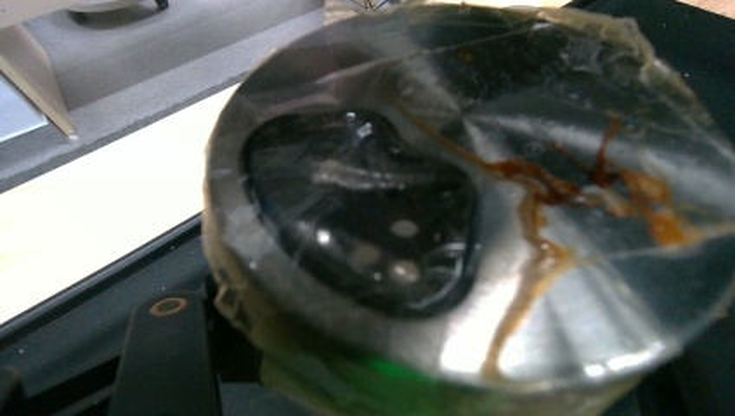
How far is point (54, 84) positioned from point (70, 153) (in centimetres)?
33.2

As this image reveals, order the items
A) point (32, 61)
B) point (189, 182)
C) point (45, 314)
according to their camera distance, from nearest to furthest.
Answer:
point (45, 314) < point (189, 182) < point (32, 61)

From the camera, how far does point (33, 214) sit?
0.686 ft

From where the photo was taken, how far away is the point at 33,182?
22.3 centimetres

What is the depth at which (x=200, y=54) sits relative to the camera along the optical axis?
4.140 ft

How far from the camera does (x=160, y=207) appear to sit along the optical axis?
206 mm

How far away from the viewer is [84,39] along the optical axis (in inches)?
53.16

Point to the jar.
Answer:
(468,198)

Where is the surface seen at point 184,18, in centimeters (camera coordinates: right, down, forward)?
(-68.1, -71.1, 139.8)

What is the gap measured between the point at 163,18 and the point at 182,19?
84mm

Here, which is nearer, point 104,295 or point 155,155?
point 104,295

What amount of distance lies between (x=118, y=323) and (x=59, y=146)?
1.170 meters

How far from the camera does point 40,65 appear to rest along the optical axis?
117.7 cm

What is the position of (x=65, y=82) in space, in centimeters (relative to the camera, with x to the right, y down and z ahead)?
(-97.6, -40.6, 120.6)

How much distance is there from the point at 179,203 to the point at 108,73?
1.329 m

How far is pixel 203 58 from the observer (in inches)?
49.23

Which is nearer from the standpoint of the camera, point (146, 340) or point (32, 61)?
point (146, 340)

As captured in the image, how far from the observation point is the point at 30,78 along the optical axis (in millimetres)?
1011
